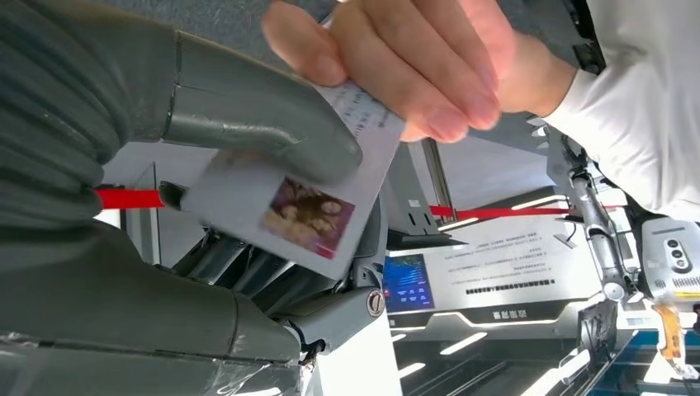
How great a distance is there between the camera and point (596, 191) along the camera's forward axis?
5.652 feet

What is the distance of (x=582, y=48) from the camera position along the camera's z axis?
0.759 meters

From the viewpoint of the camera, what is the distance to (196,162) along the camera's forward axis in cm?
269.8

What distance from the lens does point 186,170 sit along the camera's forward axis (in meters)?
2.774

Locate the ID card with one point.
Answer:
(319,193)

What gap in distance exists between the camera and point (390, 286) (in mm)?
8966
